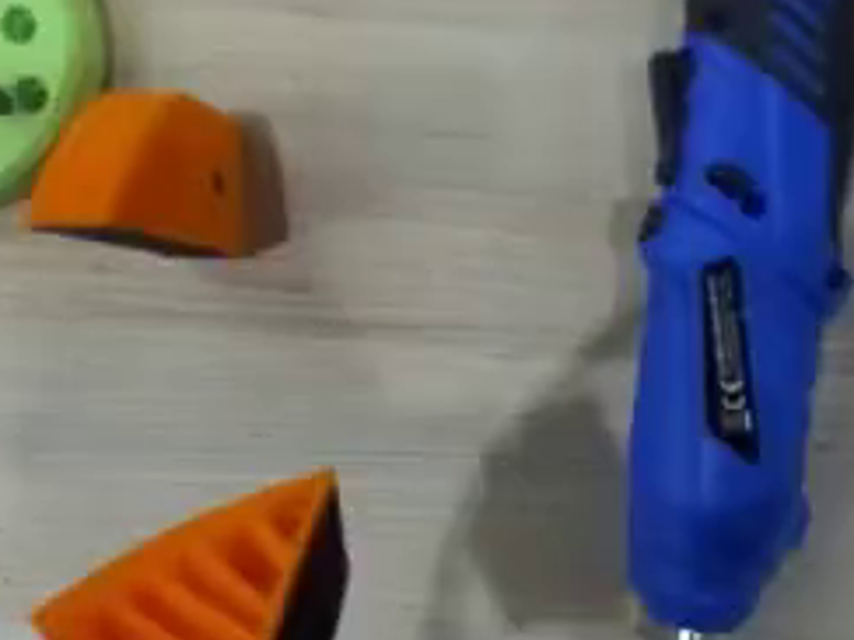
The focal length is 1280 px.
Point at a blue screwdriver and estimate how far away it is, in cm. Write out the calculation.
Pixel: (757, 89)
Edge pixels: (649, 273), (849, 283)
Apparent size = √((849 - 649)² + (283 - 273)²) = 200 px
Real size ≈ 5.4 cm
Depth = focal length × real size / apparent size = 1280 × 5.4 / 200 = 34.6 cm
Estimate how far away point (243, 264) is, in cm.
37.0
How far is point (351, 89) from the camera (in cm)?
36.6
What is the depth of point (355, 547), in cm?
37.4
